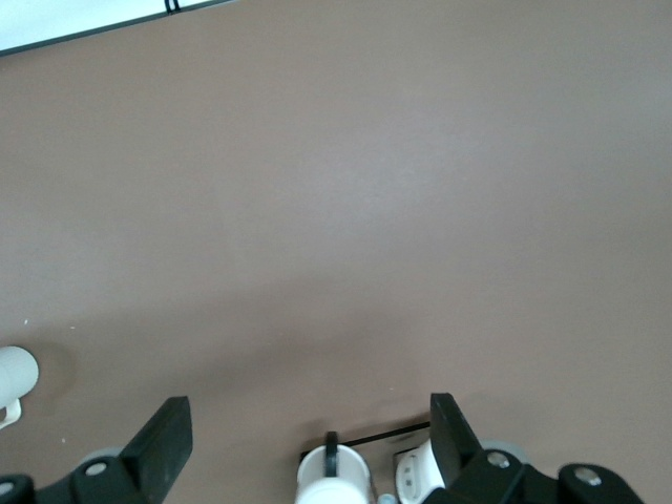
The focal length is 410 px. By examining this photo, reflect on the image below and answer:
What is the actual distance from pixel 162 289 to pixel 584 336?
63.4cm

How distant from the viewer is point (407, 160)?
0.58m

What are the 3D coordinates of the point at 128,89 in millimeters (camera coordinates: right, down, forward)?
(-298, -233, 572)

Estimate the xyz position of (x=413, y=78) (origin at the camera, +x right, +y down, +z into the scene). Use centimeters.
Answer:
(10.6, -25.0, 57.7)

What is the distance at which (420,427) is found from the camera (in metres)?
0.61

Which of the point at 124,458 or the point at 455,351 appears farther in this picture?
the point at 455,351

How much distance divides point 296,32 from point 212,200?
0.27 meters

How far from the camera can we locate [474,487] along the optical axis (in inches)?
3.66

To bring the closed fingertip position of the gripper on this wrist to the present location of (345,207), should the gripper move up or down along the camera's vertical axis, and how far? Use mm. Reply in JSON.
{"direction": "up", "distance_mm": 127}

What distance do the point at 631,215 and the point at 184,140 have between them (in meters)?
0.66

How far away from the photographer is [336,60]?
57.3 centimetres

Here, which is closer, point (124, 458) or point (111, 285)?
point (124, 458)

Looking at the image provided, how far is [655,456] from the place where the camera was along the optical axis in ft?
2.04

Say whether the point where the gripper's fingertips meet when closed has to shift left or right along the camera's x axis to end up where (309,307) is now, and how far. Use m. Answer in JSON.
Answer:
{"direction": "left", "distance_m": 0.032}

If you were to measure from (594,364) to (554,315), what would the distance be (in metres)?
0.10

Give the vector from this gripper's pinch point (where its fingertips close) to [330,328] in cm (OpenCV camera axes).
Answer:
(-0.2, 5.0, 43.8)

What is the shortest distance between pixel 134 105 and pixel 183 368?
0.39 m

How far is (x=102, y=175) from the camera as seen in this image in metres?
0.58

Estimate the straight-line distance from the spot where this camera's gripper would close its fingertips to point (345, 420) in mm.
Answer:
489

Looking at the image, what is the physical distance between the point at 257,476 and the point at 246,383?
0.15 m

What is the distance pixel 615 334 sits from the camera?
60.9 cm

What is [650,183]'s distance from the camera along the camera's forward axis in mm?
593

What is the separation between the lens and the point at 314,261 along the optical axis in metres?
0.59

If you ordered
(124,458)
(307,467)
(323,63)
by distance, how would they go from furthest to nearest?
(323,63) → (307,467) → (124,458)

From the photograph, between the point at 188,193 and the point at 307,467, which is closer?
the point at 307,467

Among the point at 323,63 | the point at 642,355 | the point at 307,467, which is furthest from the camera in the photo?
the point at 642,355

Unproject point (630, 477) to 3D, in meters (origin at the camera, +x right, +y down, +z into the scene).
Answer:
(0.453, 0.347, 0.625)
